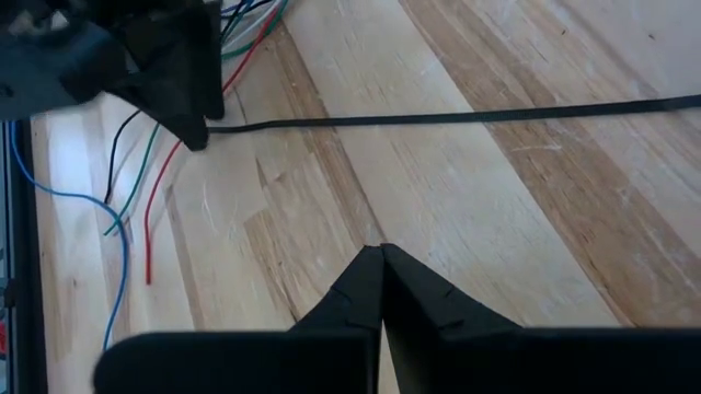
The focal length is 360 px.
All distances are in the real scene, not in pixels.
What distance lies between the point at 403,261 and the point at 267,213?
0.491 feet

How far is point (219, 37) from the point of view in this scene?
22.2 cm

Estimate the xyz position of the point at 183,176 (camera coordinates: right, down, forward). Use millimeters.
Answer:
(-129, -18, 269)

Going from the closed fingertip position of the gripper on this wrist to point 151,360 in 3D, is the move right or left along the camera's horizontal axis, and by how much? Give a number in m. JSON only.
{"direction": "left", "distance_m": 0.031}

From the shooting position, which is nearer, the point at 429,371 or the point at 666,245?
the point at 429,371

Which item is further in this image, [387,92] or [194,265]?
[194,265]

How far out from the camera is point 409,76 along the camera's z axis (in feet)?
0.640

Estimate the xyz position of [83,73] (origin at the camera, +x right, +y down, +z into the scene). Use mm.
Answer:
(-101, -47, 131)

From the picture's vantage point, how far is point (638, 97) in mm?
145

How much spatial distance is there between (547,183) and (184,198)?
0.779 feet

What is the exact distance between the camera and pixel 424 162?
18.3 centimetres

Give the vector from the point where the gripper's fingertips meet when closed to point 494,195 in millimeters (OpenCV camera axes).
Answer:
(56, -21, 55)

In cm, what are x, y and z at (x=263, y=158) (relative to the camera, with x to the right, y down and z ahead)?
(-5.9, -2.8, 23.4)

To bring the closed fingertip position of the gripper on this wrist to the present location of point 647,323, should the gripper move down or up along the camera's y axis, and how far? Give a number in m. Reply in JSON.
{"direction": "down", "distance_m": 0.027}

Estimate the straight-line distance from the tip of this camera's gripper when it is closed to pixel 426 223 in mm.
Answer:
73

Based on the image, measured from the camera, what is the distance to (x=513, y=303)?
15.4 cm

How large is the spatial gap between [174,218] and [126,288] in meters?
0.073

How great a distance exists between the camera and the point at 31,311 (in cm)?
32.2

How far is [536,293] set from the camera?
0.494ft

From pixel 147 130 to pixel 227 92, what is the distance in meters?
0.094

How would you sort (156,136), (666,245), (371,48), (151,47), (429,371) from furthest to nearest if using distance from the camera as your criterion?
(156,136) → (371,48) → (151,47) → (666,245) → (429,371)

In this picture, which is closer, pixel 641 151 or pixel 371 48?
pixel 641 151

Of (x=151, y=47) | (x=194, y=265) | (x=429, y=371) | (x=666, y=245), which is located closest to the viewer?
(x=429, y=371)

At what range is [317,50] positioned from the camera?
229mm

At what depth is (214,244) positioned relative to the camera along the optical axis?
0.242 meters

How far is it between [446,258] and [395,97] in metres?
0.091

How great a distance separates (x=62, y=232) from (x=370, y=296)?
0.388 metres
